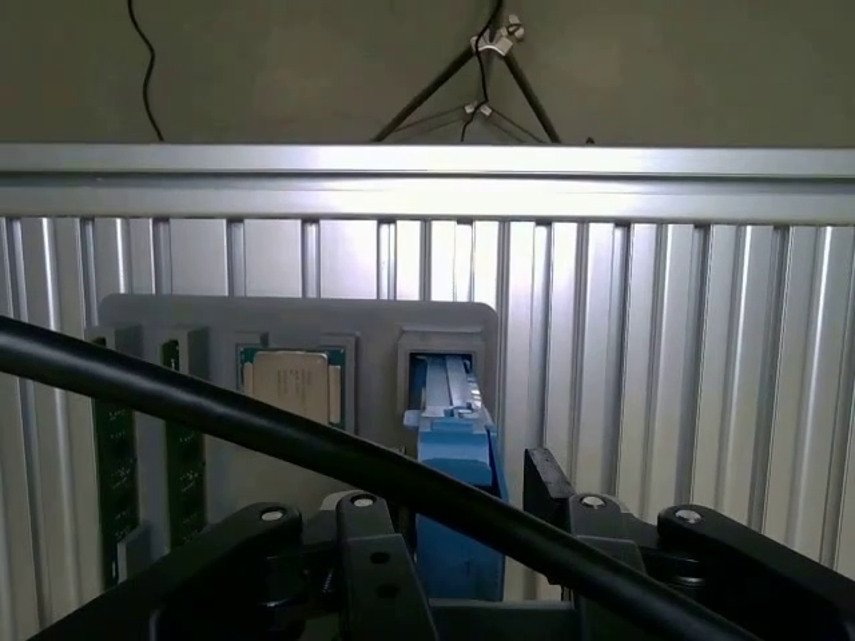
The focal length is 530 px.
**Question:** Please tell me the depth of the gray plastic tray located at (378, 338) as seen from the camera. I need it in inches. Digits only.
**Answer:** 10.5

